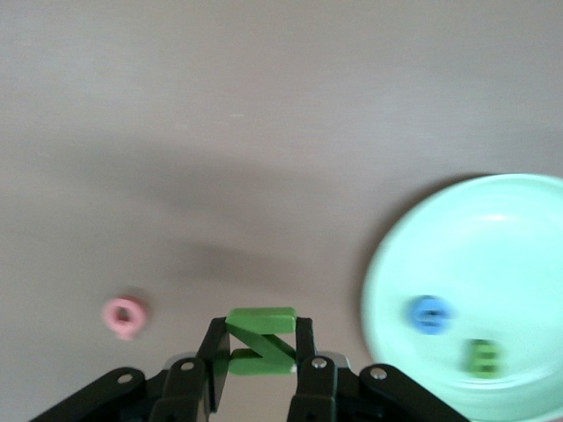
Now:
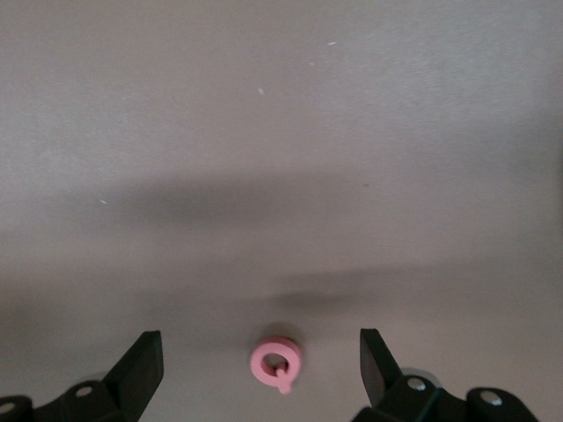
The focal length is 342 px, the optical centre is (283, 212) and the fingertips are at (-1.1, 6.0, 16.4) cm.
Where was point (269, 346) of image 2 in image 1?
[123, 301]
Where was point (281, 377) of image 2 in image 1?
[123, 326]
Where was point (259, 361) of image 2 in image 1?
[111, 309]
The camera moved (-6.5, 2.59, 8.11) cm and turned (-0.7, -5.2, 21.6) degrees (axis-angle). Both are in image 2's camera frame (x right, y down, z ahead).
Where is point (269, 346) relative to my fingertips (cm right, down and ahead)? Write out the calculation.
In image 1: (123, 301)
Lens distortion: small
With the camera's turn undone = (123, 301) rotated by (0.7, 5.2, -21.6) degrees = (200, 339)
Disparity in x = 200 - 269 = -69 px
Pixels from centre = 200 - 283 = -83 px
Depth = (focal length * move right - pixels from centre * move ahead) / disparity = (342 * (-6.5) - (-83) * 8.11) / (-69) = (-2223 - (-673.13)) / (-69) = -1549.87 / (-69) = 22.5 cm
Right of the camera = (x - centre x) * depth / focal length = (269 - 283) * 22.5 / 342 = -0.9 cm
Down from the camera = (y - centre y) * depth / focal length = (346 - 212) * 22.5 / 342 = 8.8 cm
From the fingertips = (right, down, depth) - fingertips = (-0.9, 8.8, 22.5) - (-1.1, 6.0, 16.4) = (0.2, 2.8, 6.1) cm
Would closing now pinch that exact spot? no
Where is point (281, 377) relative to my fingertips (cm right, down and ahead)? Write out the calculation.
In image 1: (123, 326)
Lens distortion: small
With the camera's turn undone = (123, 326) rotated by (0.7, 5.2, -21.6) degrees = (209, 361)
Disparity in x = 209 - 281 = -72 px
Pixels from centre = 209 - 283 = -74 px
Depth = (focal length * move right - pixels from centre * move ahead) / disparity = (342 * (-6.5) - (-74) * 8.11) / (-72) = (-2223 - (-600.14)) / (-72) = -1622.86 / (-72) = 22.5 cm
Right of the camera = (x - centre x) * depth / focal length = (281 - 283) * 22.5 / 342 = -0.1 cm
Down from the camera = (y - centre y) * depth / focal length = (377 - 212) * 22.5 / 342 = 10.9 cm
From the fingertips = (right, down, depth) - fingertips = (-0.1, 10.9, 22.5) - (-1.1, 6.0, 16.4) = (1.0, 4.9, 6.1) cm
Would closing now pinch that exact spot? no
